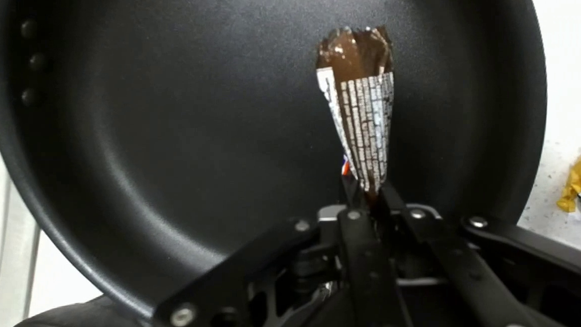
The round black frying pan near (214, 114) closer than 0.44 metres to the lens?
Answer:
Yes.
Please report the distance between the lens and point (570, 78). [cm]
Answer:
19.5 centimetres.
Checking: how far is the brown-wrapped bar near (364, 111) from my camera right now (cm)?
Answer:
13.9 centimetres.
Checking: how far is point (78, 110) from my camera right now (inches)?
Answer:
9.4 inches.
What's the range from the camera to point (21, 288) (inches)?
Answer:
13.4 inches.
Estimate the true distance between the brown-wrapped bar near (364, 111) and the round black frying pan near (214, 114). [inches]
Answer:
5.0 inches.
